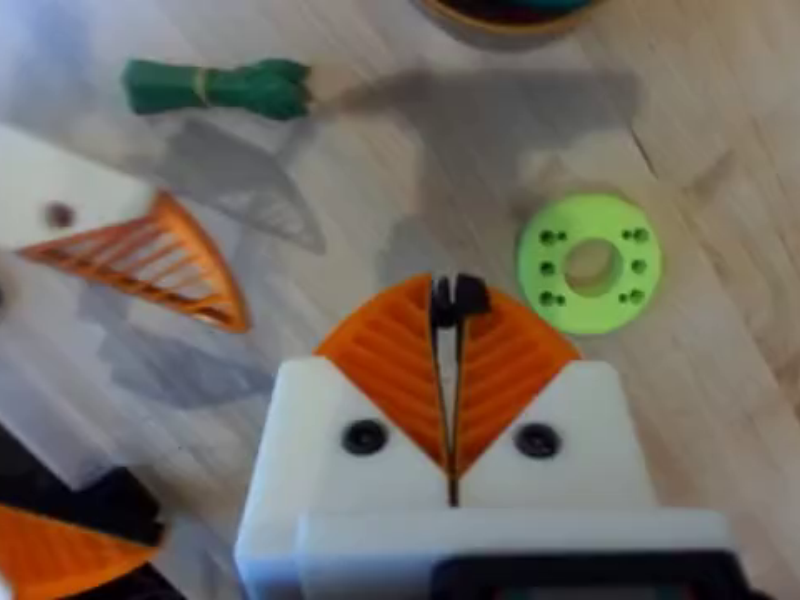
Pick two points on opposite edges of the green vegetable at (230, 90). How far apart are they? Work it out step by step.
Real size ≈ 10.1 cm
Edge pixels: (124, 90), (309, 90)
Size in the image = 309 - 124 = 185 px
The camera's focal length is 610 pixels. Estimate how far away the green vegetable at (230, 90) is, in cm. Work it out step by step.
Distance from the camera = focal length × real size / size in the image = 610 × 10.1 / 185 = 33.3 cm
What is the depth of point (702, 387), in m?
0.427
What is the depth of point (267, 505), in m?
0.118
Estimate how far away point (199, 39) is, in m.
0.350
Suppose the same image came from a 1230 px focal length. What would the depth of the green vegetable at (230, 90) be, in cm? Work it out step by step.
Distance from the camera = focal length × real size / size in the image = 1230 × 10.1 / 185 = 67.2 cm
